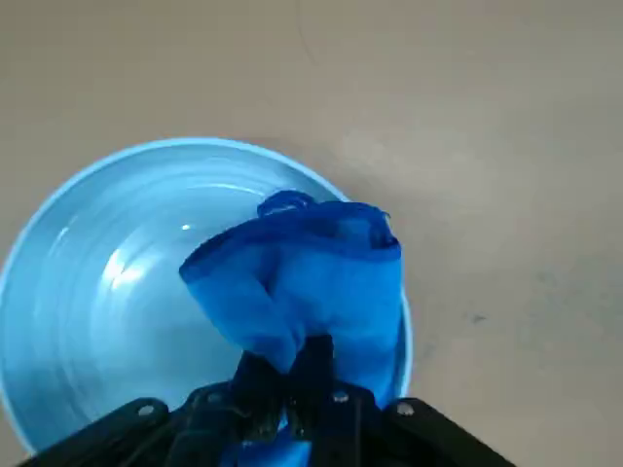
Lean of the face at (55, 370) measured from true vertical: 54°
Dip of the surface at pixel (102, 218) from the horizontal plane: 31°
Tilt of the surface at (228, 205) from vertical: 82°
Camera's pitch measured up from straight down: 5°
